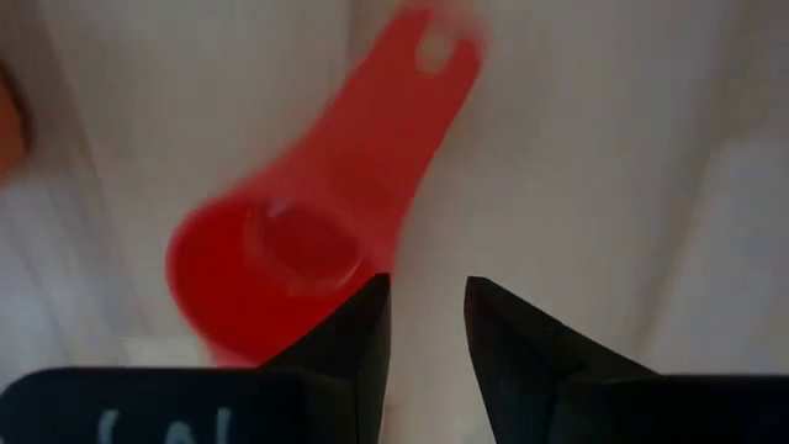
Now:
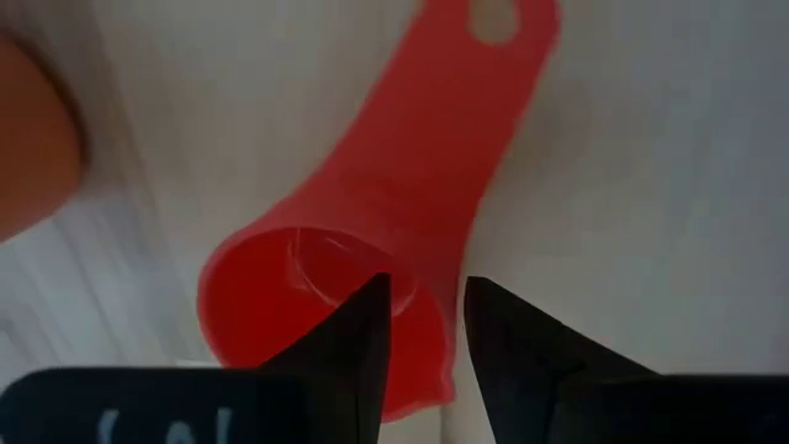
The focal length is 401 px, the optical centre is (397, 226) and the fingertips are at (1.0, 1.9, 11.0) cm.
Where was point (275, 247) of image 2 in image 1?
[236, 221]
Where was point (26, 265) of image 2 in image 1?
out of view
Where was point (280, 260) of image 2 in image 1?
[239, 235]
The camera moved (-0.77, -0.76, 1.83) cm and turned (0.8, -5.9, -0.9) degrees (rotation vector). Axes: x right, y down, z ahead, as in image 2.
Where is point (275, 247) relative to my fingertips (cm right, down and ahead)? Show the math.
Same point in image 1: (236, 221)
Lens distortion: small
With the camera's turn undone = (236, 221) rotated by (-0.8, 5.9, 0.9) degrees = (282, 225)
Shift in y = 225 - 247 = -22 px
Pixels from centre = 225 - 226 = -1 px
Depth = (focal length · move down - pixels from centre · move ahead) / shift = (401 · (-0.76) - (-1) · 1.83) / (-22) = (-304.76 - (-1.83)) / (-22) = -302.93 / (-22) = 13.8 cm
Right of the camera = (x - centre x) · depth / focal length = (275 - 397) · 13.8 / 401 = -4.2 cm
Down from the camera = (y - centre y) · depth / focal length = (247 - 226) · 13.8 / 401 = 0.7 cm
From the fingertips = (right, down, depth) - fingertips = (-4.2, 0.7, 13.8) - (1.0, 1.9, 11.0) = (-5.2, -1.2, 2.8) cm
Between the fingers? no
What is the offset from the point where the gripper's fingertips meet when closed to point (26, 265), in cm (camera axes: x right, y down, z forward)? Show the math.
Same point in image 1: out of view, so can't triangulate
Depth ≈ 18.3 cm
Right of the camera ≈ -17.2 cm
Down from the camera ≈ 1.8 cm
From the fingertips = (right, down, depth) - fingertips = (-17.2, 1.8, 18.3) - (1.0, 1.9, 11.0) = (-18.2, -0.1, 7.3) cm
Between the fingers? no
